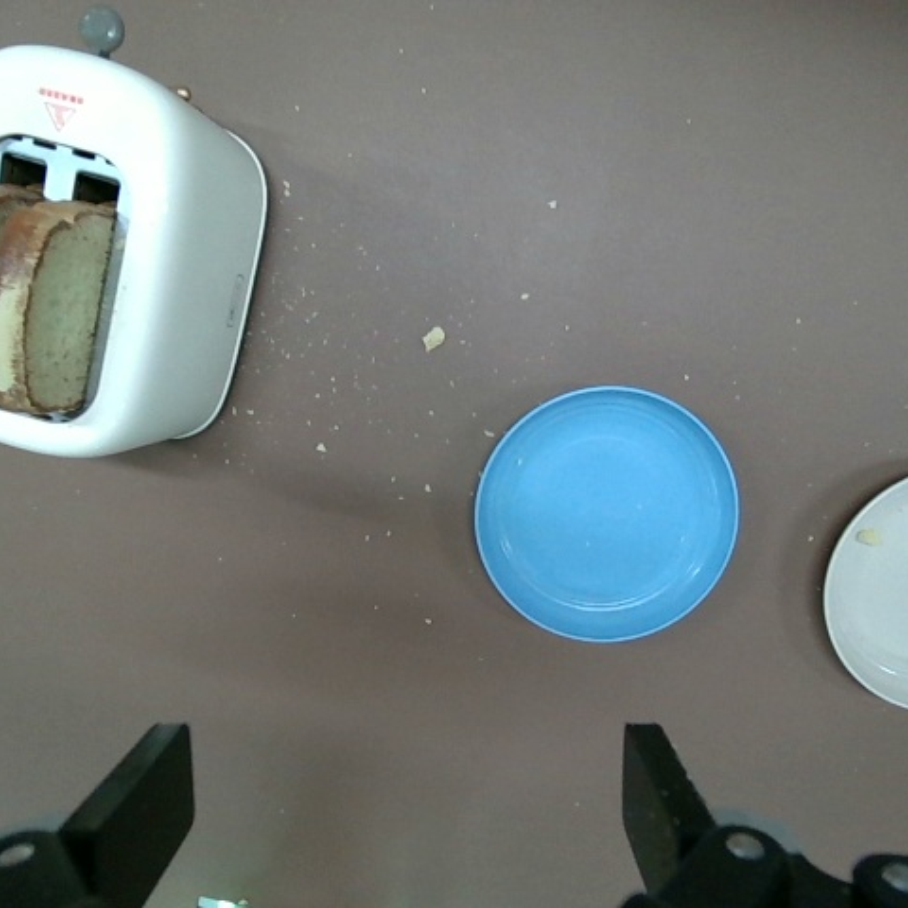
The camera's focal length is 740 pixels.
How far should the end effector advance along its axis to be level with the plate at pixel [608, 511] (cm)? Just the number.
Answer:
40.7
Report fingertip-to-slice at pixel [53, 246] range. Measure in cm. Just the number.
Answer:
30.9
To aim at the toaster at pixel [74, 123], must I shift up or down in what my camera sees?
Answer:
up
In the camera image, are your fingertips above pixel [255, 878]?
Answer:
yes
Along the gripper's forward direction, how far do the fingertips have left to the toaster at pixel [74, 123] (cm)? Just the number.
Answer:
24.3
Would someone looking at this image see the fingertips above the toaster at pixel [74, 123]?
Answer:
no
